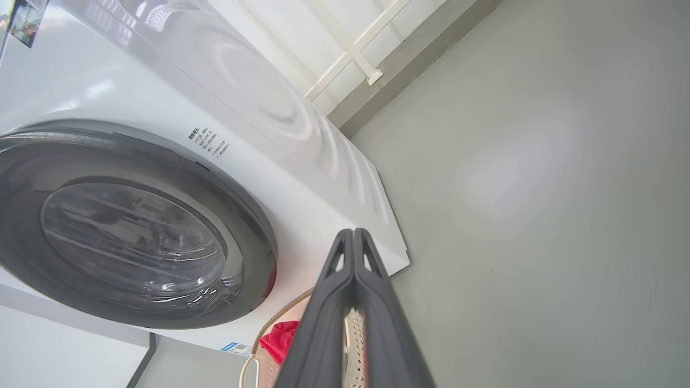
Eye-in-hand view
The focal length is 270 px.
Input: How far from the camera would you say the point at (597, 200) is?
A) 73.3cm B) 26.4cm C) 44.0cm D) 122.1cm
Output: C
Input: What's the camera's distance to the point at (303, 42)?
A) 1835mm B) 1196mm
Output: B
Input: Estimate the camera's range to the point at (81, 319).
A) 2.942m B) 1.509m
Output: B
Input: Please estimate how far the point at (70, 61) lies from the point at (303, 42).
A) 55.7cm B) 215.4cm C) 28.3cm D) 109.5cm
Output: D
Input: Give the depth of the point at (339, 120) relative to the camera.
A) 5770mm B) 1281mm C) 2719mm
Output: B
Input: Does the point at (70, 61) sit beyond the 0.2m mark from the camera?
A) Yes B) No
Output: A
